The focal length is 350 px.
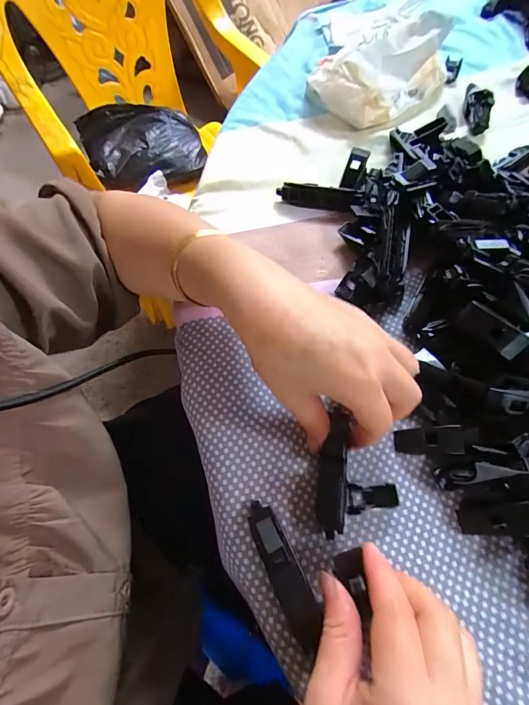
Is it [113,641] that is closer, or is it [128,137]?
[113,641]

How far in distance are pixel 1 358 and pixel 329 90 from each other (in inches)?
15.41

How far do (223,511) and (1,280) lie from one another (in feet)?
0.65

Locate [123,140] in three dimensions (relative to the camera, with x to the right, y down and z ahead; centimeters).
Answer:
(-36.4, -55.1, 92.2)

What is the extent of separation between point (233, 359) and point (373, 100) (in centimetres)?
32.0

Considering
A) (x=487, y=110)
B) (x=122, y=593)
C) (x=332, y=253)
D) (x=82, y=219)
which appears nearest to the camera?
(x=122, y=593)

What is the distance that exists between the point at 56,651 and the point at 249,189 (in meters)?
0.38

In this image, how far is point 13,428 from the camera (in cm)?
20.2

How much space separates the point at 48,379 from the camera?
0.714 ft

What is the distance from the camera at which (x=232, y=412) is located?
0.24 m

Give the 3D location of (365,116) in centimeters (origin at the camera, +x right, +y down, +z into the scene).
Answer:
(10.7, -24.8, 36.3)

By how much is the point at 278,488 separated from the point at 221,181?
11.43 inches

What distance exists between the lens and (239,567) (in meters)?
0.21

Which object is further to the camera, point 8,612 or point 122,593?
point 122,593

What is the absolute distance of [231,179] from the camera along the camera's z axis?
346 mm

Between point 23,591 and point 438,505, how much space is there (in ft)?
0.83

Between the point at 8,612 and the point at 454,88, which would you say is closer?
the point at 8,612

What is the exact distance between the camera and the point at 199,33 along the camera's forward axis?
1.58 m

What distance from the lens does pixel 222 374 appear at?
256 mm

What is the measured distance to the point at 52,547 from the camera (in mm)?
213

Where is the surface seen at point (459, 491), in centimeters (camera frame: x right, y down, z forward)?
(12.8, 9.2, 22.2)

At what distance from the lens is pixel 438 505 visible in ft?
0.72

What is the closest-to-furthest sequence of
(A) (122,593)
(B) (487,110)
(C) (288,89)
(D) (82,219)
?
(A) (122,593) → (D) (82,219) → (B) (487,110) → (C) (288,89)
